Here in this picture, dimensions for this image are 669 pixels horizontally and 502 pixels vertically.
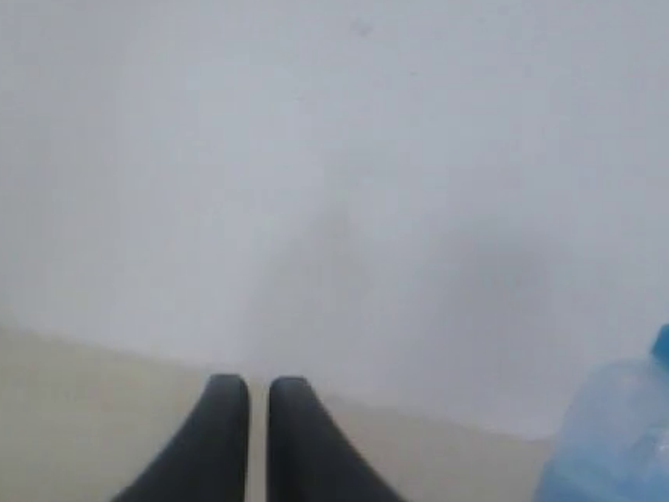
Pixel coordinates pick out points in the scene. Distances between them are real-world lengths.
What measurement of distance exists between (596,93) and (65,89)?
1.370 ft

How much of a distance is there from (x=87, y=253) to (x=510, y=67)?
1.228 feet

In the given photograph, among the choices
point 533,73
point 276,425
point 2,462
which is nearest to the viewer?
point 276,425

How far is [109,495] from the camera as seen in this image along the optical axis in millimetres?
489

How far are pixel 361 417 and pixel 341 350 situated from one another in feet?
0.208

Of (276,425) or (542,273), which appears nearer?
(276,425)

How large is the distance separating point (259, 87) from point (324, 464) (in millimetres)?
535

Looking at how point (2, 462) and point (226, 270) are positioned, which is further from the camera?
point (226, 270)

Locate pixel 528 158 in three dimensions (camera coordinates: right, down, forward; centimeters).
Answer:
(15.8, -7.5, 64.1)

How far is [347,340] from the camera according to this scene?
68.4cm

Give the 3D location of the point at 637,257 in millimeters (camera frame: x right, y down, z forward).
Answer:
(259, 6, 685)

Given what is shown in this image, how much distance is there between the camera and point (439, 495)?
1.983 ft

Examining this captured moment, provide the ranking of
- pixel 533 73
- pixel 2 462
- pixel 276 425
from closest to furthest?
1. pixel 276 425
2. pixel 2 462
3. pixel 533 73

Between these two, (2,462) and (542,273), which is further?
(542,273)

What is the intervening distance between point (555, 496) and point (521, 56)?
34.5cm

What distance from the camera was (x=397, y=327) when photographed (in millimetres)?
685

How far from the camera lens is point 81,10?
0.563m

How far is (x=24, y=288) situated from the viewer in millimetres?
635

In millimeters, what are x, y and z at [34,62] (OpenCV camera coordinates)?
(-230, -145, 572)

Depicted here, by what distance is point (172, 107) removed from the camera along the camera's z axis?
59.5 centimetres

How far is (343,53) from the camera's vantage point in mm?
595

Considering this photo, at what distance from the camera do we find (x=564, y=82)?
0.621 metres

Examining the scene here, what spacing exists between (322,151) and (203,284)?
0.505 ft
